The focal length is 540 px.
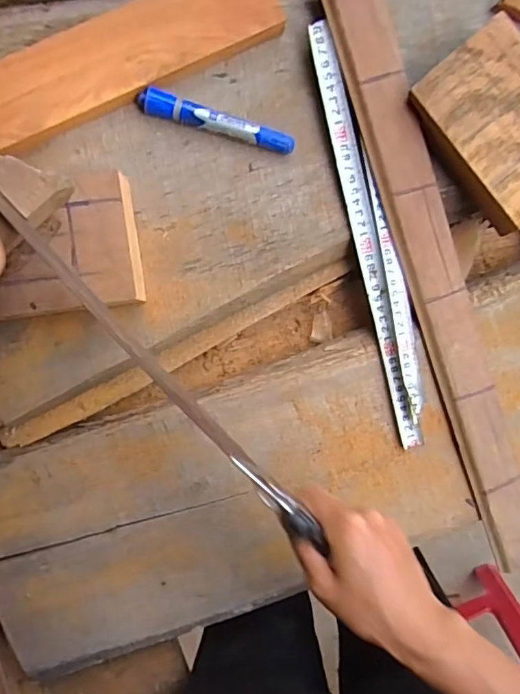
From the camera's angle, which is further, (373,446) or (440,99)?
(373,446)

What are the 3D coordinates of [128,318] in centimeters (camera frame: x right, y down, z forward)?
(-11.7, -2.4, 48.6)

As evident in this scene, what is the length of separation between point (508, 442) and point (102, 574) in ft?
1.365

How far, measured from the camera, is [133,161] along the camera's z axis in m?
0.491

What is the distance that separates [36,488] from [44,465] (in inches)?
0.89

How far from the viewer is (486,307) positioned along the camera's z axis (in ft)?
1.674

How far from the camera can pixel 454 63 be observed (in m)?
0.460

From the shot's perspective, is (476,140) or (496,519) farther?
(496,519)

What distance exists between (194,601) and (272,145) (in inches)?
17.16

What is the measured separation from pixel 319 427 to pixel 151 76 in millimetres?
341

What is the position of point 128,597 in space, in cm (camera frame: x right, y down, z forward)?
(-12.8, 24.4, 51.6)

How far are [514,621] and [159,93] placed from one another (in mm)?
1094

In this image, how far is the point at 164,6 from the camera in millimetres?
463

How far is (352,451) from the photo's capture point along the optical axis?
515 mm

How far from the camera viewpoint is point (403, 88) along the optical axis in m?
0.475

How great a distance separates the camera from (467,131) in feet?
1.509

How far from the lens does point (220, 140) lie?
19.31 inches

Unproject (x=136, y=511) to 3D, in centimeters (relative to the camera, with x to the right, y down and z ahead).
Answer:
(-11.8, 15.8, 51.1)

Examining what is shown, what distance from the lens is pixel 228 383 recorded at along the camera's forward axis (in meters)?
0.514

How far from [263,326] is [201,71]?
0.234 meters

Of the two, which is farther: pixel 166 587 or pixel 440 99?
pixel 166 587
